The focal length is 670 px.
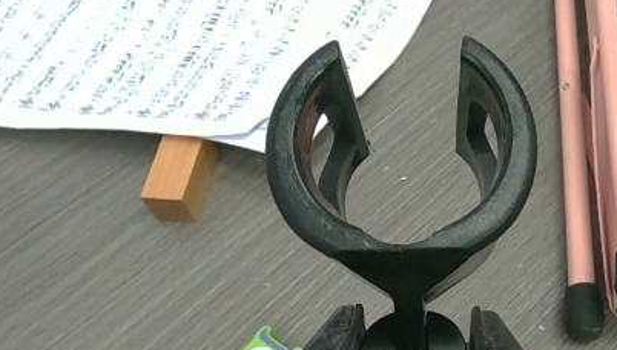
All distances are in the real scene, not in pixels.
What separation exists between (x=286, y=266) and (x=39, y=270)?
0.142m

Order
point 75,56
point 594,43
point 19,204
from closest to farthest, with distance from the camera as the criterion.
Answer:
point 594,43 → point 19,204 → point 75,56

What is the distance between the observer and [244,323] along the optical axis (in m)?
0.351

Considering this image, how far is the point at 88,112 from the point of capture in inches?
17.60

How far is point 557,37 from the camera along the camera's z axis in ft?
1.347

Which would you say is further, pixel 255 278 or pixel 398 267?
pixel 255 278

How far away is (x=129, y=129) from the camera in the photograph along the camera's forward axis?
1.382ft

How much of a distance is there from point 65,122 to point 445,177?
23.7 cm

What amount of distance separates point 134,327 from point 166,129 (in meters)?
0.116

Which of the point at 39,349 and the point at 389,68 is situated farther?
the point at 389,68

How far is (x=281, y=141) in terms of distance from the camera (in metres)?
0.115

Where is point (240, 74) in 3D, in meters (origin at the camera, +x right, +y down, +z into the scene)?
(-0.041, -0.064, 0.450)

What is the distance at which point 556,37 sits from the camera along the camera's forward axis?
42.4 cm

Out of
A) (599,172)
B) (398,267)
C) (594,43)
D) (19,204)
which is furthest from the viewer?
(19,204)

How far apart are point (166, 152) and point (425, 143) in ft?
0.490

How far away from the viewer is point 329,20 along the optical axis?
47.3 cm

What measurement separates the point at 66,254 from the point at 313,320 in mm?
154

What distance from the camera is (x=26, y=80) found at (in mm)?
487

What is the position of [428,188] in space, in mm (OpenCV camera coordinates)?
(70, 7, 376)

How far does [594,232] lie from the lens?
1.079ft

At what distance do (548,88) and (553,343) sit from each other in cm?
16.8

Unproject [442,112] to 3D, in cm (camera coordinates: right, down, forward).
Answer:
(8.3, -3.8, 40.7)

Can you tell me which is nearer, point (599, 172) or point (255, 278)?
point (599, 172)
